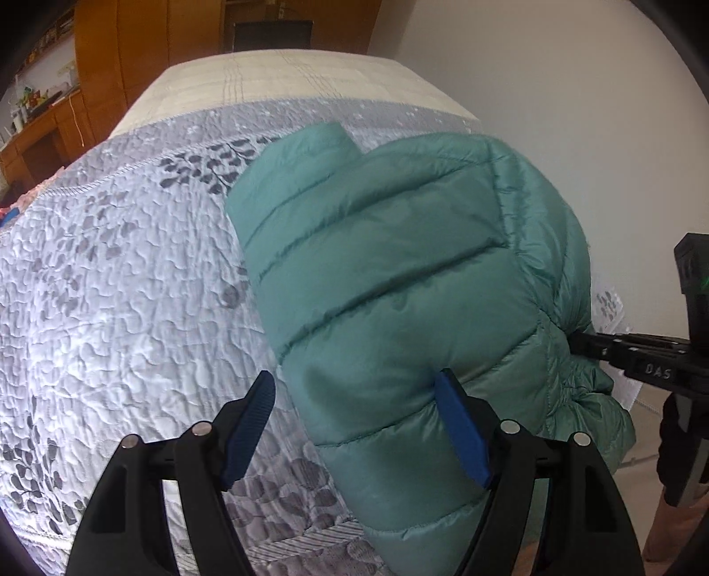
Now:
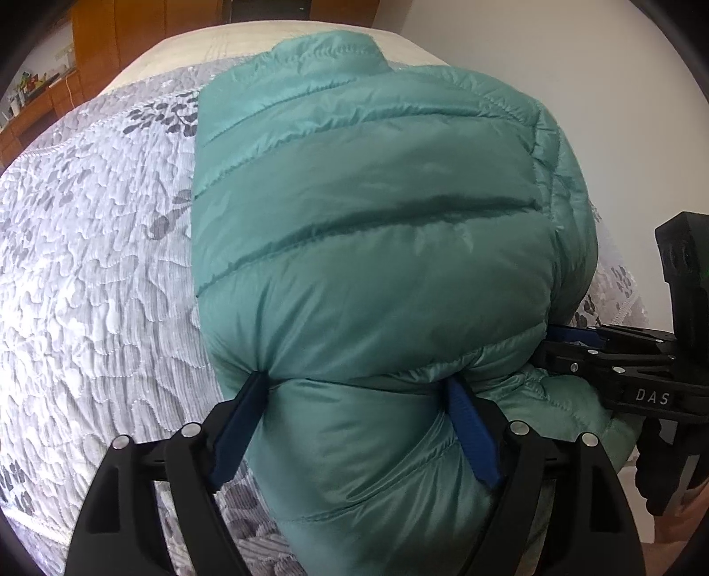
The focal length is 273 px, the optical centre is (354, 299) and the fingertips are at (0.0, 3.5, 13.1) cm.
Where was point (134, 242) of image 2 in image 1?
[209, 309]
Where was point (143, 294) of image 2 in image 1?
[230, 355]
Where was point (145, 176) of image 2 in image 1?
[201, 241]
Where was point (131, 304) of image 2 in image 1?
[219, 364]
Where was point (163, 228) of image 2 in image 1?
[235, 298]
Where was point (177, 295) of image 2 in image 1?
[262, 356]
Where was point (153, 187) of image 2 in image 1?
[214, 255]
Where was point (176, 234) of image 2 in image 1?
[249, 305]
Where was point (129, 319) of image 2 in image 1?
[219, 376]
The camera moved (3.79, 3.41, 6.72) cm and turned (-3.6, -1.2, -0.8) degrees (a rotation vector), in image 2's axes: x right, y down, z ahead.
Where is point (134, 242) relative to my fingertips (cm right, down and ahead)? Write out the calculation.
In image 1: (209, 309)
Lens distortion: too large to triangulate
Estimated depth ≈ 14.5 cm
Right of the camera ≈ -15.9 cm
Down from the camera ≈ -4.1 cm
Offset = (right, down, depth) − fingertips = (-15.9, -4.1, 14.5) − (0.0, 3.5, 13.1) = (-15.9, -7.6, 1.4) cm
Would closing now pinch that exact spot? no
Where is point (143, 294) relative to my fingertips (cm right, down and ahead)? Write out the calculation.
In image 1: (230, 355)
Lens distortion: too large to triangulate
Estimated depth ≈ 13.3 cm
Right of the camera ≈ -13.2 cm
Down from the camera ≈ -0.3 cm
Offset = (right, down, depth) − fingertips = (-13.2, -0.3, 13.3) − (0.0, 3.5, 13.1) = (-13.2, -3.8, 0.2) cm
Would closing now pinch that exact spot? no
